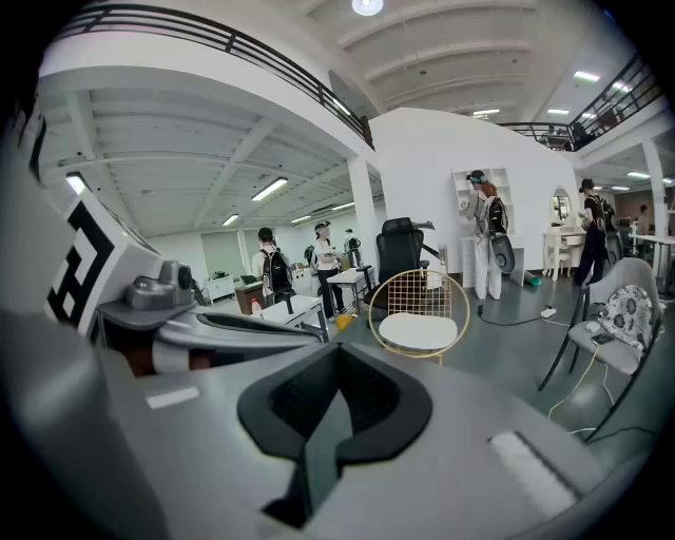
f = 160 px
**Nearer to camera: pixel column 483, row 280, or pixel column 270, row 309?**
Pixel column 270, row 309

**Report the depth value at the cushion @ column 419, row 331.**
Approx. 2.4ft

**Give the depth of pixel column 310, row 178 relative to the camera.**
Approx. 11.1ft

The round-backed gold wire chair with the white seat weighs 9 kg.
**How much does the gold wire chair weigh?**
The gold wire chair weighs 9 kg.

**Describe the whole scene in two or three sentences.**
This is a wide fisheye view of a large indoor workspace with white walls, a grey floor and a railed upper level. Several people wearing backpack-like gear stand near tables and shelves. Various chairs stand in the open floor area, and grey and black equipment fills the foreground.

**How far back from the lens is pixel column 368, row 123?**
Approx. 9.2ft

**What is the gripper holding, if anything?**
Nothing that can be seen.

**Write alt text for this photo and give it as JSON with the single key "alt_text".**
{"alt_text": "Fisheye view of a bright, two-level workspace with people wearing backpacks, assorted chairs and white furniture."}

